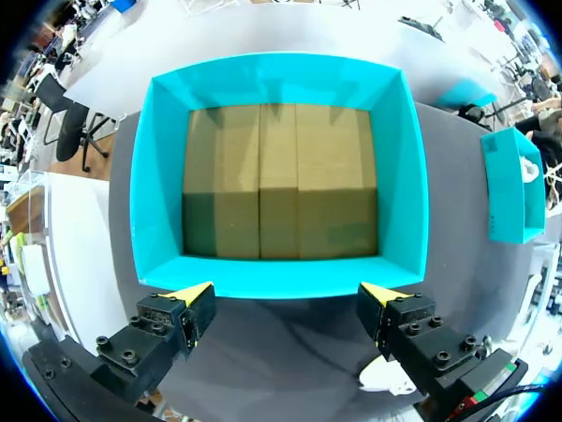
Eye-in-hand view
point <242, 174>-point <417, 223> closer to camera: Point <417, 223>.
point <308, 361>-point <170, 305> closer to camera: Point <170, 305>.
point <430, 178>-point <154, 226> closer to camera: Point <154, 226>.
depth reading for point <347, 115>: 328 millimeters.
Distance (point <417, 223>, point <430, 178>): 206 millimeters.
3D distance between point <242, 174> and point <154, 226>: 169 millimeters.
